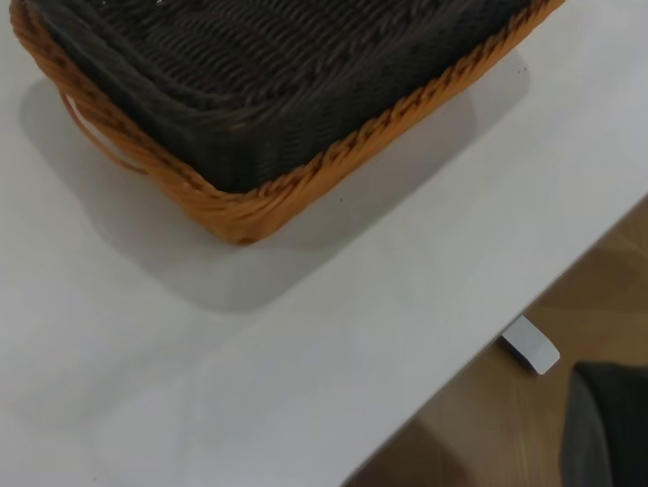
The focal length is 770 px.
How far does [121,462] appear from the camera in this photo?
1.301 feet

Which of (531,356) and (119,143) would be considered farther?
(531,356)

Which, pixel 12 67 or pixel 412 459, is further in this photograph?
pixel 412 459

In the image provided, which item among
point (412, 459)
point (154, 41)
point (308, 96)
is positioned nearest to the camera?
point (308, 96)

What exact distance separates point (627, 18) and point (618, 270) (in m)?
1.135

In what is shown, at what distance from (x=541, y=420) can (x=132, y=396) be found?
3.912ft

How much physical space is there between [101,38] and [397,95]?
168mm

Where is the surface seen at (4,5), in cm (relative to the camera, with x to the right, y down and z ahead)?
(-22.7, -17.0, 55.9)

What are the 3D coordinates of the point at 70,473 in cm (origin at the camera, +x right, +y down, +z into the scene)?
(-12.6, 11.5, 39.0)

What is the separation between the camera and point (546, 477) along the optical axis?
1.409 metres

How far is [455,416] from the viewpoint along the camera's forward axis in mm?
1446

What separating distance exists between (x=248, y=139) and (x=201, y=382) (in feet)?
0.482

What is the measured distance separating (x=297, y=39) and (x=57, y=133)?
169 millimetres

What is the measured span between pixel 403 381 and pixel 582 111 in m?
0.261

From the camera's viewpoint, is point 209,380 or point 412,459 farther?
point 412,459

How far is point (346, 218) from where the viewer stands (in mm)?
500

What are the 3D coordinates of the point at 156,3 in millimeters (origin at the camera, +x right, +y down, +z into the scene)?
(-111, -159, 518)

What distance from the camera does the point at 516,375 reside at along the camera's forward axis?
1.504 metres

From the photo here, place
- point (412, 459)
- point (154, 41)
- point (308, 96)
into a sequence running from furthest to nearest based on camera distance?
1. point (412, 459)
2. point (154, 41)
3. point (308, 96)

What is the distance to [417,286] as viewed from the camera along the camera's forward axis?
18.92 inches

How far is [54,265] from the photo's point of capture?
449mm

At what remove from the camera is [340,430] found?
1.403 ft

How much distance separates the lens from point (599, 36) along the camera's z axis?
61.7cm
